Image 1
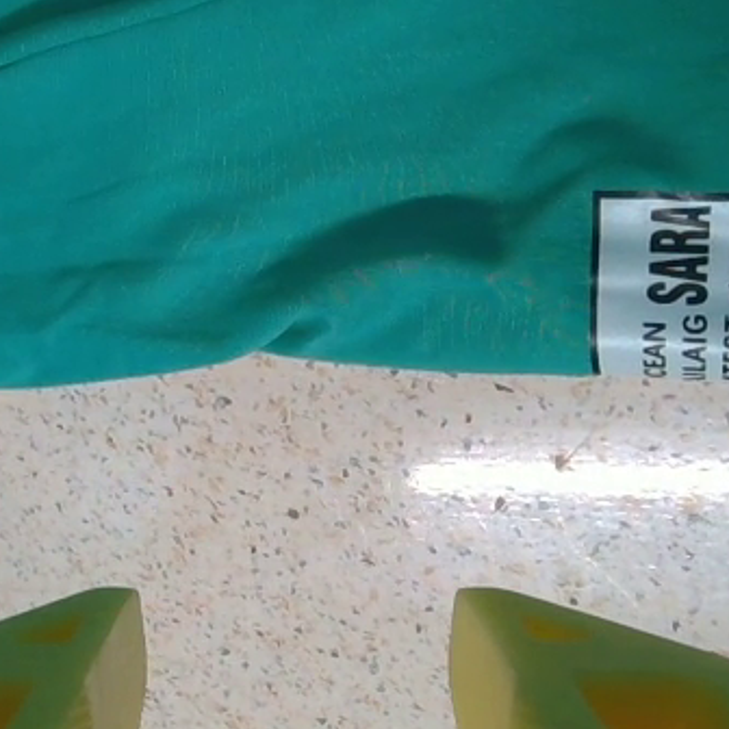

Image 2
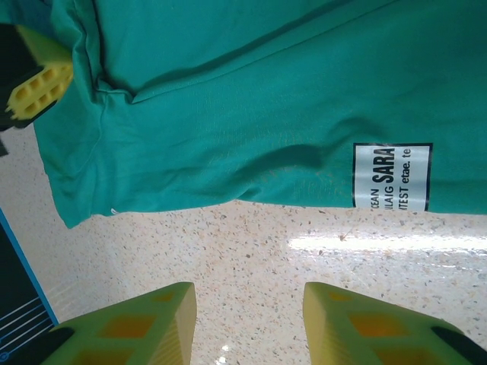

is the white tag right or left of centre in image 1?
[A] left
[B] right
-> [B]
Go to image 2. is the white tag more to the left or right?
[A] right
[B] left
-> [A]
